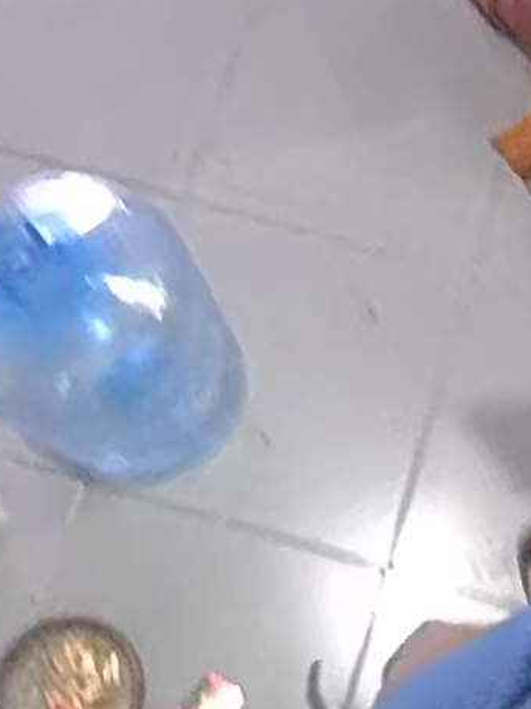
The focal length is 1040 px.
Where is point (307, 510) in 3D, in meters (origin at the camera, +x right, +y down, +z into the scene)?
(0.054, 0.201, 1.336)

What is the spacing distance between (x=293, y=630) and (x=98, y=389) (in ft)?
1.261

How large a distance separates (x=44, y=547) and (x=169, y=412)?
8.88 inches

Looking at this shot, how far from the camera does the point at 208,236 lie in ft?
4.397

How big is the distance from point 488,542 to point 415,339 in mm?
280

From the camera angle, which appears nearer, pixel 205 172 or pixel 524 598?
pixel 524 598

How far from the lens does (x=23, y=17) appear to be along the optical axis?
1.631 meters

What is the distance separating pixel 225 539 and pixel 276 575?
0.079 meters

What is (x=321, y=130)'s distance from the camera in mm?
1454

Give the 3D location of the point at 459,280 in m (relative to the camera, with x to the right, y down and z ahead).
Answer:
(0.252, -0.096, 1.349)

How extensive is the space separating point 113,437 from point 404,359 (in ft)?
1.253

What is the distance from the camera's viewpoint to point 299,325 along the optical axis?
1358 millimetres

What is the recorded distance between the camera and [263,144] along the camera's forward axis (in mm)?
1450

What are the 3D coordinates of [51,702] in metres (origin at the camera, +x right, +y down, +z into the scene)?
(-0.255, 0.417, 1.257)

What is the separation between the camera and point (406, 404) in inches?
53.17

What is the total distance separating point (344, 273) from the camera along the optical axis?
1359mm

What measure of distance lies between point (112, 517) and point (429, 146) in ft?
2.099

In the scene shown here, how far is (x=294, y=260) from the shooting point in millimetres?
1353

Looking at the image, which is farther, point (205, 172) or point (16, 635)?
point (205, 172)

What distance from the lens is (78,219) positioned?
101.5cm
